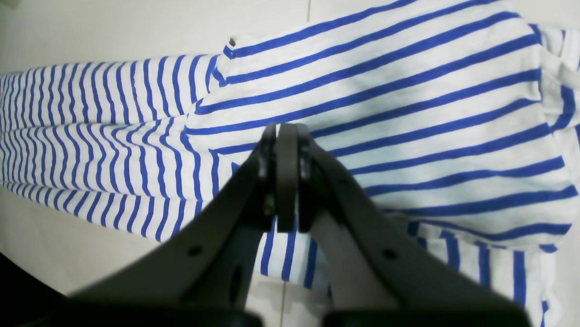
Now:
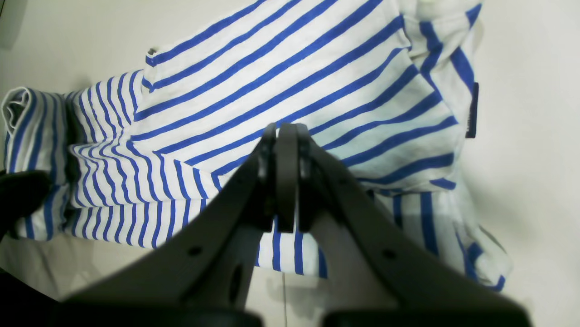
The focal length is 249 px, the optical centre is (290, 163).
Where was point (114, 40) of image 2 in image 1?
[136, 15]
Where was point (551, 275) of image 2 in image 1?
[534, 307]
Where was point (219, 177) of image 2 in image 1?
hidden
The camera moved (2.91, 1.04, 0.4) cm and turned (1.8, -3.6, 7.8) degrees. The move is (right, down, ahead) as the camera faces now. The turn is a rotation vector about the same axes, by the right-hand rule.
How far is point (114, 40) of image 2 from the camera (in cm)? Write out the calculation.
Match in image 1: (136, 15)
Lens distortion: small
Corrected for the turn = (136, 15) rotated by (-1.8, 3.6, -7.8) degrees = (142, 51)
Disparity in x = 142 − 114 = 28 px
Pixels from centre = 142 − 290 = -148 px
Depth = (focal length × move right − pixels from centre × move ahead) ÷ disparity = (249 × 2.91 − (-148) × 0.4) ÷ 28 = (724.59 − (-59.2)) ÷ 28 = 783.79 ÷ 28 = 28.0 cm
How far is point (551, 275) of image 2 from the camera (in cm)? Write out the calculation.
Match in image 1: (534, 307)
Lens distortion: too large to triangulate
Estimated depth ≈ 14.1 cm
